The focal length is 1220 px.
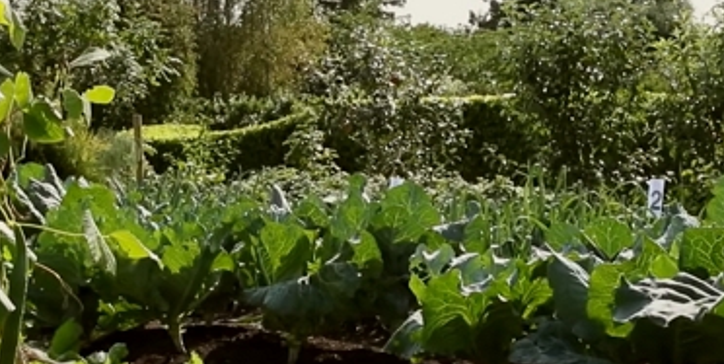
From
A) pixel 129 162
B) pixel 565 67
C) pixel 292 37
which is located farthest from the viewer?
pixel 292 37

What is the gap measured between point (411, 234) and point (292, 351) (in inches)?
18.0

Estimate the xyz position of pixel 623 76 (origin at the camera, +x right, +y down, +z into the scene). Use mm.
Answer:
(2005, -804, 9328)

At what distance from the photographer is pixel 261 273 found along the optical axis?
334 centimetres

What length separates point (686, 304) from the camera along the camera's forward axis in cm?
220

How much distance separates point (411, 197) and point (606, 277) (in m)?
1.16

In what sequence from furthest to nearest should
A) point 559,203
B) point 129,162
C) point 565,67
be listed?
1. point 129,162
2. point 565,67
3. point 559,203

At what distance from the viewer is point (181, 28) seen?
23919 millimetres

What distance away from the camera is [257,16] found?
29.1 meters

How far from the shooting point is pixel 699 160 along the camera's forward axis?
8936mm

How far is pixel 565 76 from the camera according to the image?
9243 mm

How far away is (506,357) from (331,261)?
1.90 feet

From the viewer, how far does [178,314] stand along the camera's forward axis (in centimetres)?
336

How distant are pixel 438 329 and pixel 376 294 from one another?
1.99 ft

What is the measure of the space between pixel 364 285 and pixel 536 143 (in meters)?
7.20

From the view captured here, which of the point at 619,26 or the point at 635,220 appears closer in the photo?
the point at 635,220

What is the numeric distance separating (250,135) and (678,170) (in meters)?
7.88

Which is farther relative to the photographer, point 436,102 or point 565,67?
point 436,102

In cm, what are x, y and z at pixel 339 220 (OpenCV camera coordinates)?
(-6, 10, 326)

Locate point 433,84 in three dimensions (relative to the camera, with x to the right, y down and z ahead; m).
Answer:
(0.68, -0.93, 11.61)

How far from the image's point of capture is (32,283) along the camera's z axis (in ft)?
11.8

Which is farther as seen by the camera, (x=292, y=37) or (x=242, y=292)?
(x=292, y=37)

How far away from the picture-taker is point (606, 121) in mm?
9219
